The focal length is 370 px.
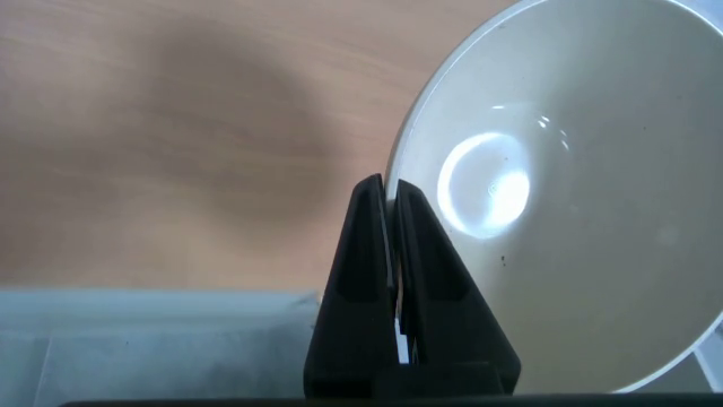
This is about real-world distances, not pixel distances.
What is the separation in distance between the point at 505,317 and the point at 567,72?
105mm

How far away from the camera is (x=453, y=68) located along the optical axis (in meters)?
0.13

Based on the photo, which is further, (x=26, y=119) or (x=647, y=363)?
(x=26, y=119)

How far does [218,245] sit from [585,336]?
18.2 cm

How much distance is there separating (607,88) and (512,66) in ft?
0.15

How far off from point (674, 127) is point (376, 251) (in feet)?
0.47

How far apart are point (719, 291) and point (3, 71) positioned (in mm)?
338

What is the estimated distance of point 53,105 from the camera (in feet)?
0.62

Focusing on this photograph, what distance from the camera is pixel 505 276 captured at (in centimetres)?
17.0

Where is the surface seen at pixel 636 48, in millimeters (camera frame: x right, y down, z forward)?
(101, -59, 133)

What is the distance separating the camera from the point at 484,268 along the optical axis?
0.557ft

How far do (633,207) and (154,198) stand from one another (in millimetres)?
233

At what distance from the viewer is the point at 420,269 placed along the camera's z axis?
0.09 m

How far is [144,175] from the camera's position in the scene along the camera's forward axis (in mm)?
196

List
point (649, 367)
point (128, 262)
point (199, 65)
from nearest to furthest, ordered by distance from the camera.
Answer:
point (649, 367)
point (128, 262)
point (199, 65)

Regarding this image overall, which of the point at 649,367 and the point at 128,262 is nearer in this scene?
the point at 649,367

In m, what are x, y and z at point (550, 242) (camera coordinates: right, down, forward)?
(0.088, 0.016, 0.171)

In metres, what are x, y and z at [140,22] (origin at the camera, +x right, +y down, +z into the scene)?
(-0.142, -0.119, 0.233)

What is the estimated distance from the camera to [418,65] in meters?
0.36

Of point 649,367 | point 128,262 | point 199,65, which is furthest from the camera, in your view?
point 199,65

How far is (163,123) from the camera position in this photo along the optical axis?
213 millimetres

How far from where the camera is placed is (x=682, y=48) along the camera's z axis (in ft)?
0.42

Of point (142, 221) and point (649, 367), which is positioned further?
point (142, 221)
